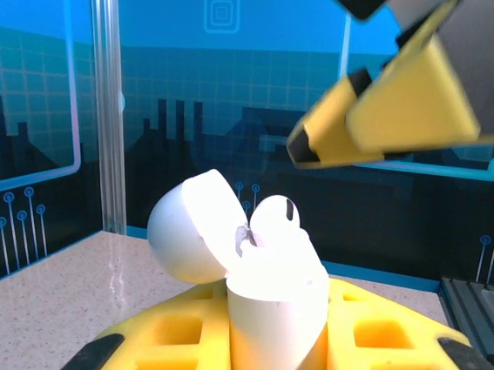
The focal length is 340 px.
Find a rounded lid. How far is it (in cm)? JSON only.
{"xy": [198, 221], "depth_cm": 6.9}
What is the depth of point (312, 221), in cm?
69.6
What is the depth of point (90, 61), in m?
0.704
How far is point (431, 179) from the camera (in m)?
0.620
